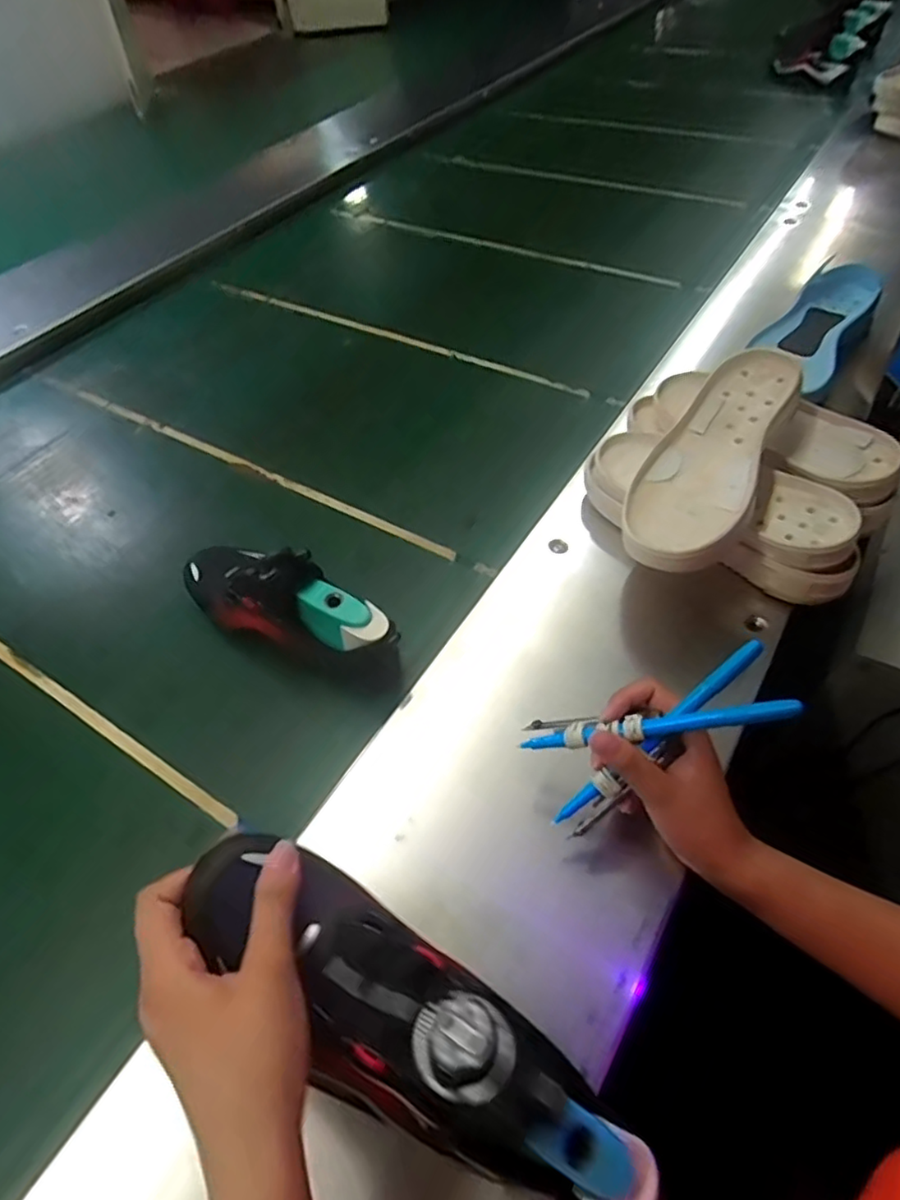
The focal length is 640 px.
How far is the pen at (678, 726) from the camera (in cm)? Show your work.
Edge pixels: (521, 744), (802, 706)
Physical size across the view ~ 17.3 cm
Size in pixels = sqrt((802 - 521)**2 + (744 - 706)**2) = 284 px
Distance from the camera = focal length * physical size / size in pixels = 640 * 17.3 / 284 = 39.0 cm
